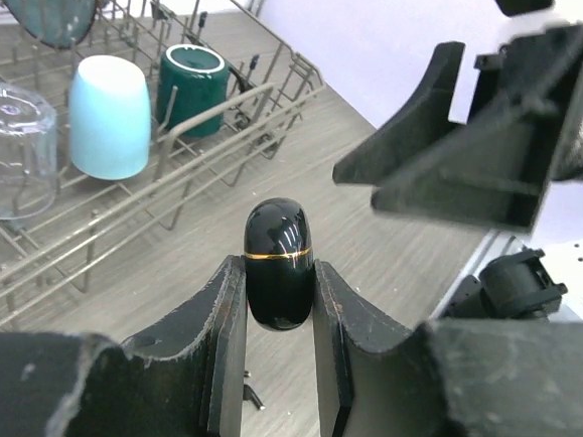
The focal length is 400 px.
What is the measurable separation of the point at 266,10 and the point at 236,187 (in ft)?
1.910

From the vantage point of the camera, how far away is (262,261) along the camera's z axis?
12.5 centimetres

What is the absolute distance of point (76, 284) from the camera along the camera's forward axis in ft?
1.233

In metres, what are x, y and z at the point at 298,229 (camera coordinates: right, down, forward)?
(0.002, 0.003, 0.130)

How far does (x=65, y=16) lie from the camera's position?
45.6 centimetres

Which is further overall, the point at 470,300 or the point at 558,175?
the point at 470,300

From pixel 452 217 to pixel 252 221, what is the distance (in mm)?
118

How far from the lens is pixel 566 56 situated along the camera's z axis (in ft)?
0.562

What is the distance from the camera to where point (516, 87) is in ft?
0.619

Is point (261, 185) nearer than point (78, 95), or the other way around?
point (78, 95)

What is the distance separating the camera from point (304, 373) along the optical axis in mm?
422

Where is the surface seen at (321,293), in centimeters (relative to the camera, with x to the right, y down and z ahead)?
(0.8, 2.1, 10.9)

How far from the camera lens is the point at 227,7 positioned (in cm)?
85.7

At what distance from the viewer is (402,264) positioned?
592mm

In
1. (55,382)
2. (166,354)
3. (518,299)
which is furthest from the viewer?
(518,299)

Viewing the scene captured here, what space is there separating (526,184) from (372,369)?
184 millimetres

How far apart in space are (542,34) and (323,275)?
0.167 meters

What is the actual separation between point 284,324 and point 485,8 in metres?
0.720

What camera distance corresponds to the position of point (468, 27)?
2.212 ft

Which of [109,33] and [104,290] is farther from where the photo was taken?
[109,33]

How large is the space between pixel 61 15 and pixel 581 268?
0.661 metres

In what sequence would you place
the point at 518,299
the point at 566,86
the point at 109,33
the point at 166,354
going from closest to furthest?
1. the point at 166,354
2. the point at 566,86
3. the point at 518,299
4. the point at 109,33

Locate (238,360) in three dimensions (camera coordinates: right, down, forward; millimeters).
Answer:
(-16, 42, 116)
